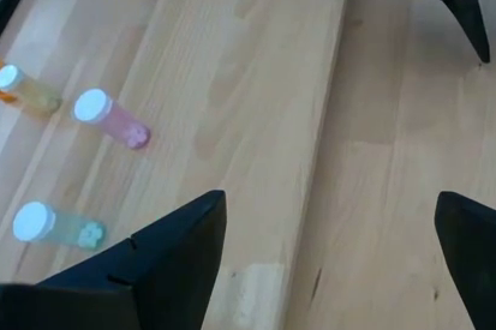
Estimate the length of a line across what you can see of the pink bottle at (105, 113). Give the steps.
Real size ≈ 6.6 cm
Edge pixels: (78, 99), (149, 136)
Apparent size = sqrt((149 - 78)^2 + (136 - 99)^2) = 80 px
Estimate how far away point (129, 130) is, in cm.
32.0
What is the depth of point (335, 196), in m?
0.325
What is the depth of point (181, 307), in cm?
7.7
